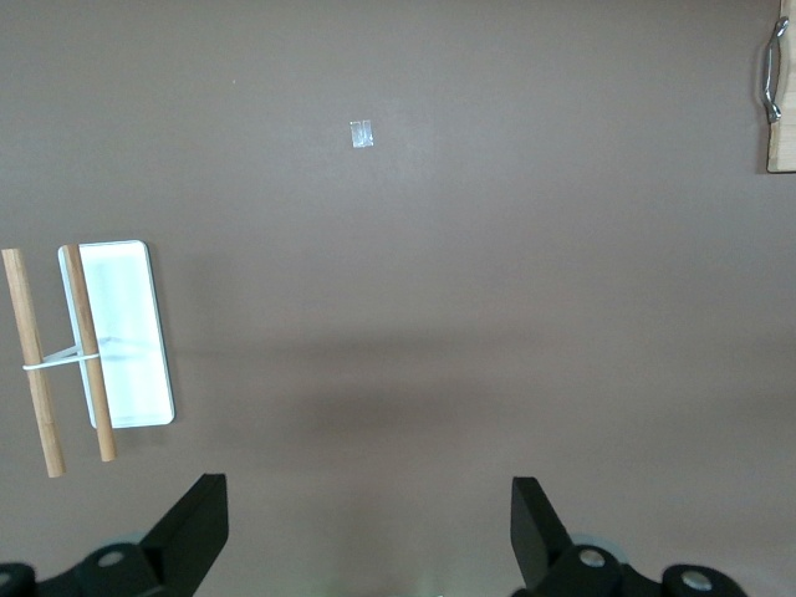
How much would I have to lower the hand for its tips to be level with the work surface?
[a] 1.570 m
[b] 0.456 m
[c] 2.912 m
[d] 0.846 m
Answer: b
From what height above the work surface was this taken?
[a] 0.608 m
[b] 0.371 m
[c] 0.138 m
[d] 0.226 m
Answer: a
